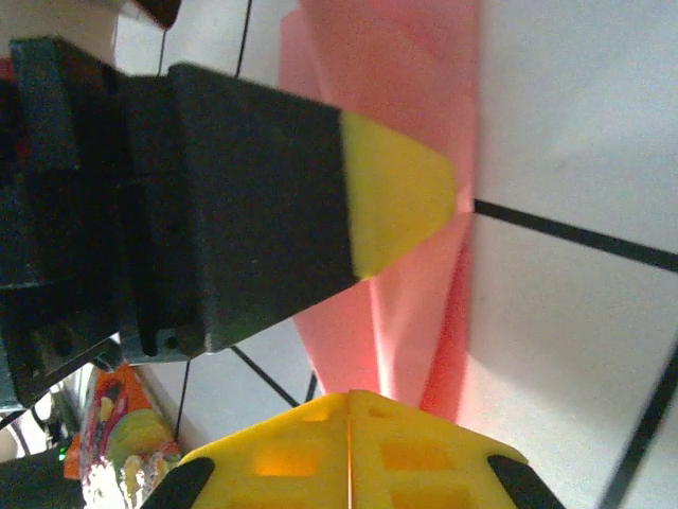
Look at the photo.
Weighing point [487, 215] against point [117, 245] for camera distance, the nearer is point [117, 245].
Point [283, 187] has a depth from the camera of 8.4 cm.
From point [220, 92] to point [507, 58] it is 8.0 cm.
